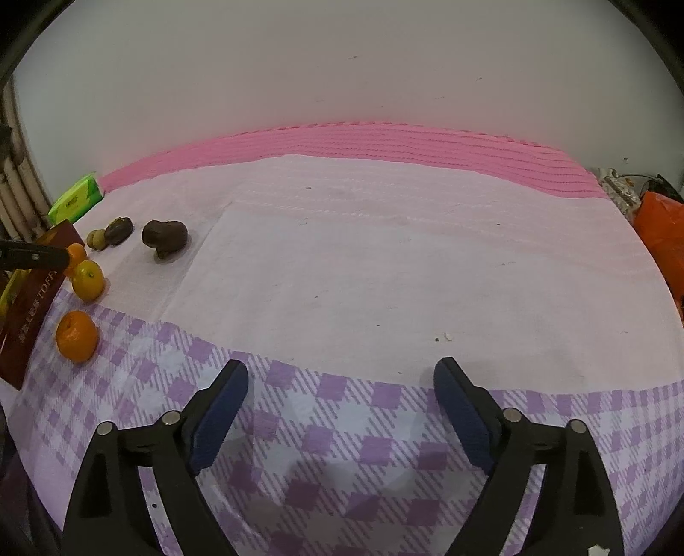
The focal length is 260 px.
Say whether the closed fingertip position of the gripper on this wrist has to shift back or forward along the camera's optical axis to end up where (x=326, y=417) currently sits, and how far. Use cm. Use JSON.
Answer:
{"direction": "back", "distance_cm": 2.1}

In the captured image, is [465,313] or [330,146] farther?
[330,146]

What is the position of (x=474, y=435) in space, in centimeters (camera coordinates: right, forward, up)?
(4.3, 6.8, -4.6)

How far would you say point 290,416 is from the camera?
0.109m

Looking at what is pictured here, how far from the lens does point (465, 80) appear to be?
0.275m

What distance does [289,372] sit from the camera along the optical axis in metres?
0.123

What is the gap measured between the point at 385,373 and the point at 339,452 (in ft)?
0.141

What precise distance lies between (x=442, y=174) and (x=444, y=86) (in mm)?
206

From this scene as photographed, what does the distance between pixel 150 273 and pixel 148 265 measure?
13mm

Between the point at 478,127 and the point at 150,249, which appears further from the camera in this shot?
the point at 478,127

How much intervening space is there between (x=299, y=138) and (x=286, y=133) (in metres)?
0.050

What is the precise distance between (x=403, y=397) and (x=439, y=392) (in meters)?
0.018

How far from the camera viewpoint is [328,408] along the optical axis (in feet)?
0.364

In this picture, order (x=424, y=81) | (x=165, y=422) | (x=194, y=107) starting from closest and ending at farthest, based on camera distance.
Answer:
(x=165, y=422)
(x=424, y=81)
(x=194, y=107)

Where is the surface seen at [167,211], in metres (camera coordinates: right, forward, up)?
(-0.196, 0.242, 0.091)

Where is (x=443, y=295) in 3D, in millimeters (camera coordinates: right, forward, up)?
(60, 147, -2)

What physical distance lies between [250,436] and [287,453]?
1.9cm

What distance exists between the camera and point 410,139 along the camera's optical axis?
1.030ft

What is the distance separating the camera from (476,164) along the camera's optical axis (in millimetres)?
265

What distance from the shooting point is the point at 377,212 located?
0.662 feet

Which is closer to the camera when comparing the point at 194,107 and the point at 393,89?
the point at 393,89

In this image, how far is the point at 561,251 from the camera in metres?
0.166

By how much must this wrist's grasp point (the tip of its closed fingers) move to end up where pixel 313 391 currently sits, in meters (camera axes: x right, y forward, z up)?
(-0.013, -0.013, -0.010)

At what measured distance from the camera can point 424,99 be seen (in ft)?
1.046

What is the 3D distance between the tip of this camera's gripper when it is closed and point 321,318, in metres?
0.028

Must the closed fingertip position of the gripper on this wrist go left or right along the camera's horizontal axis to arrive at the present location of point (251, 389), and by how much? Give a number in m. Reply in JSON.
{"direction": "left", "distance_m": 0.045}

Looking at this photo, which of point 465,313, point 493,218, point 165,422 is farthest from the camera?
point 493,218
